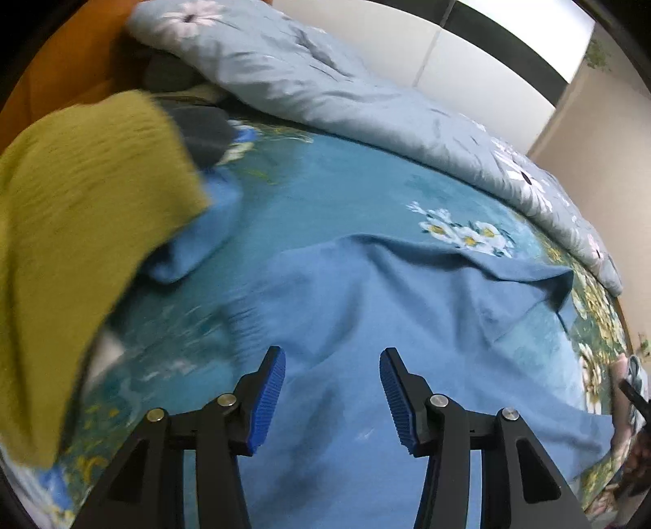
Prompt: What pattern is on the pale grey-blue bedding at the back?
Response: It has a print of large white daisy-like flowers.

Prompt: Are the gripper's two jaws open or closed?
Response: open

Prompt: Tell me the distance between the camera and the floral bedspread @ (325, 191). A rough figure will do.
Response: 12 inches

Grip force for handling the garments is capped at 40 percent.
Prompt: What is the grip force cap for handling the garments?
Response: 40 percent

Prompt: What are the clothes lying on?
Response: They are lying on a bed with a floral cover.

